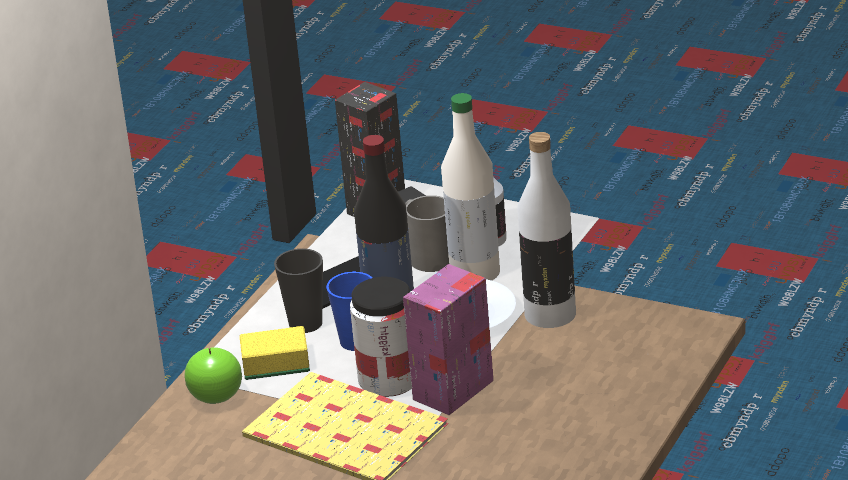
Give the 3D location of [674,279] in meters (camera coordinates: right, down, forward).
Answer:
(0.502, 0.079, 5.505)

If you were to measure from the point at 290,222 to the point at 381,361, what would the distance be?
1.88 m

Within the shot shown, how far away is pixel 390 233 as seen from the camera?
3.96 m

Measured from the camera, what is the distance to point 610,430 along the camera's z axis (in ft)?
12.45

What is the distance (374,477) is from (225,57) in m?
2.85

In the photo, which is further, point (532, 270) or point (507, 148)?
point (507, 148)

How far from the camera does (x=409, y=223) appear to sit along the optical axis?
162.89 inches

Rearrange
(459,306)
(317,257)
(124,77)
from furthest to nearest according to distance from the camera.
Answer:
(124,77), (317,257), (459,306)

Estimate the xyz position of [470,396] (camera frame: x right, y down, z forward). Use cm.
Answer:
(6.6, 22.1, 387.6)

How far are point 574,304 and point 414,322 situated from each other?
323 mm

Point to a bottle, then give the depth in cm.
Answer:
(546,242), 393.6 cm

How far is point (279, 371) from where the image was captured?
155.90 inches

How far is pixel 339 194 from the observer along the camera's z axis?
588.2 centimetres

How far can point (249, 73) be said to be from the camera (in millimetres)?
6369

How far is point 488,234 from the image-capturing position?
13.412ft

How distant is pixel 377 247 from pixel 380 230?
0.03 meters

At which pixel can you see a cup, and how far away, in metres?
[301, 287], 3.999 metres

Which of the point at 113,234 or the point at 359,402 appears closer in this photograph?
the point at 359,402

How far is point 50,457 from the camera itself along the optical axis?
4318 millimetres
